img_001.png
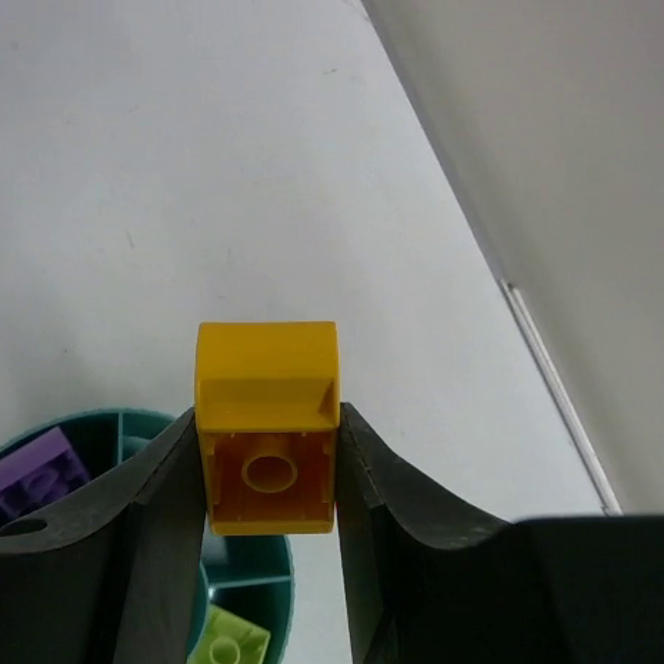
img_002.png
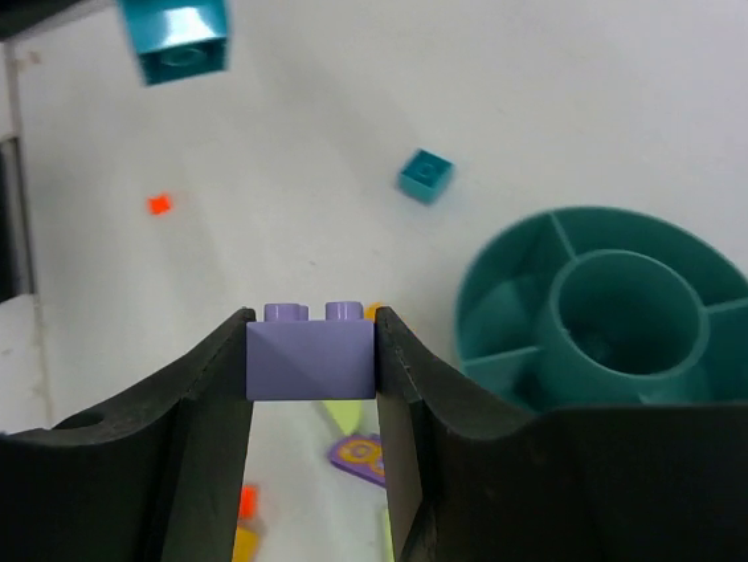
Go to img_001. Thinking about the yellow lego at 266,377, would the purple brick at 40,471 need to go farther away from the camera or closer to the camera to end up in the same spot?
closer

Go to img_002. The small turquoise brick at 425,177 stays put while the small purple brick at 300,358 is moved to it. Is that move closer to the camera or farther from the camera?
farther

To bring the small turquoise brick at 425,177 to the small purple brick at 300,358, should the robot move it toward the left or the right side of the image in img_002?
left

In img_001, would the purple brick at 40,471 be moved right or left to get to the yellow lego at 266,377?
right

